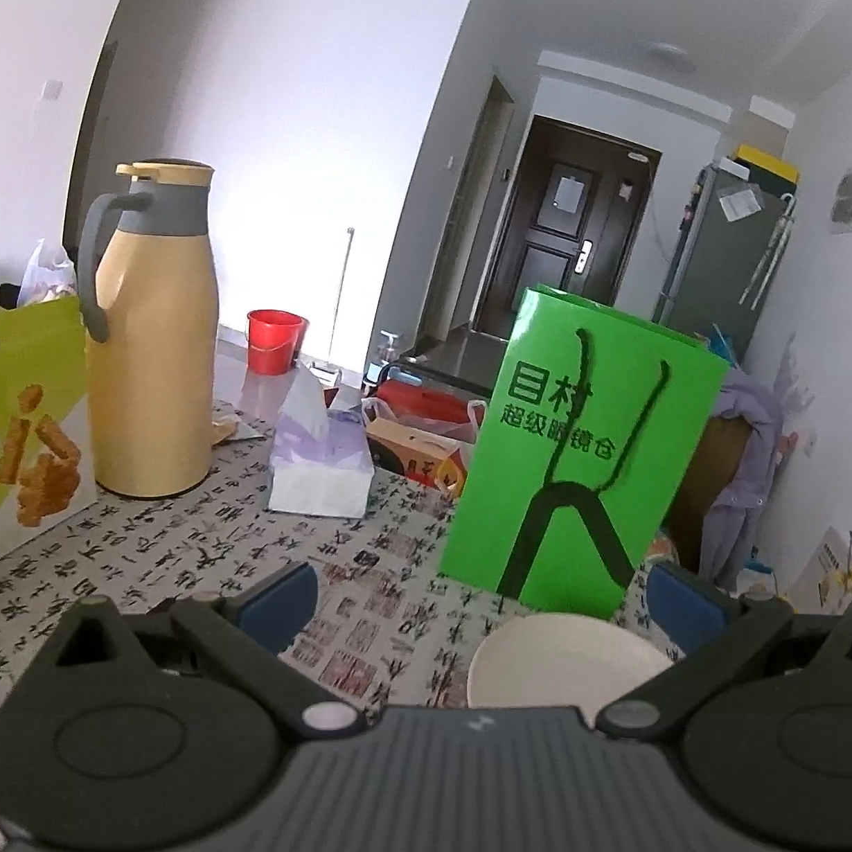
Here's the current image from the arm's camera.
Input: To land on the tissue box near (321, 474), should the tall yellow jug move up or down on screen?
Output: Down
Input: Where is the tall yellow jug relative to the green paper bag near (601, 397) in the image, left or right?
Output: Left
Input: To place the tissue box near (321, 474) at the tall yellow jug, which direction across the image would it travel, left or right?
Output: Left
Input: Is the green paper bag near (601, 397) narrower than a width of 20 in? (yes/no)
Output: Yes
